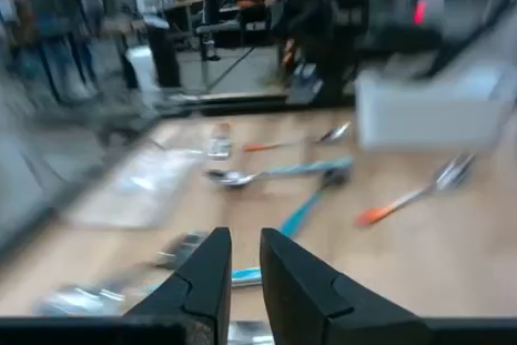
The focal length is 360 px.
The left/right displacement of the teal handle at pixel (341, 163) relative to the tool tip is 16.2 cm right.
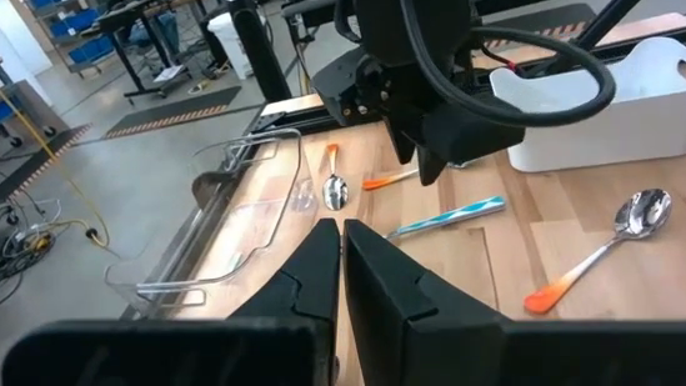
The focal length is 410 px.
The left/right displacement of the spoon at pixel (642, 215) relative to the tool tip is 29.4 cm right.
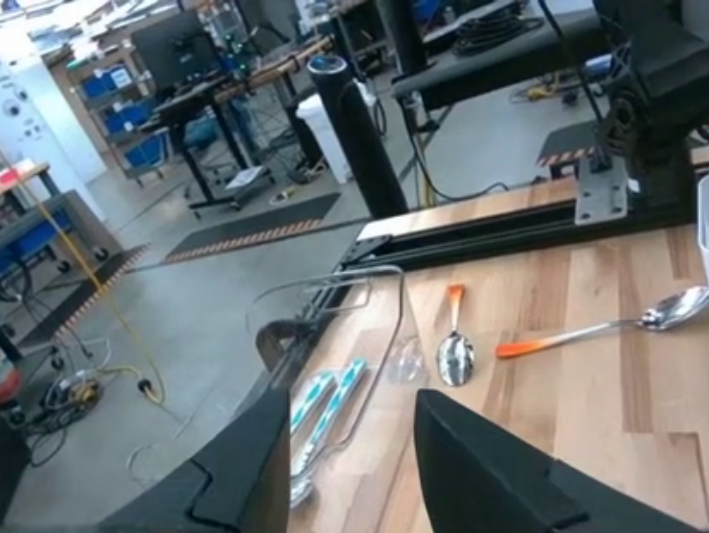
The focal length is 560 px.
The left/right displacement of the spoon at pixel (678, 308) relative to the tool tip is 29.0 cm right.
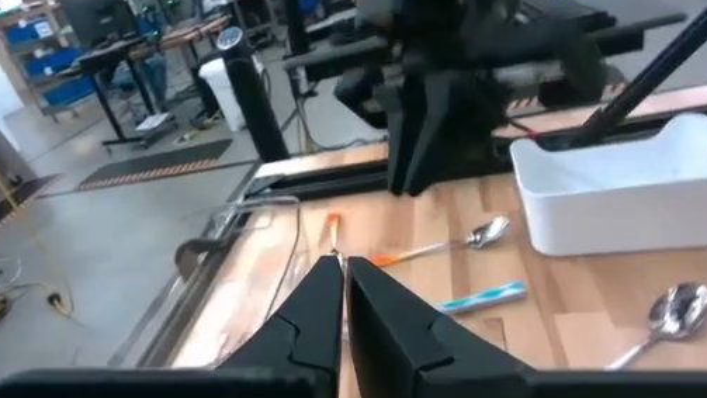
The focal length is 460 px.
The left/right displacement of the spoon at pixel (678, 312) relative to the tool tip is 29.2 cm right.
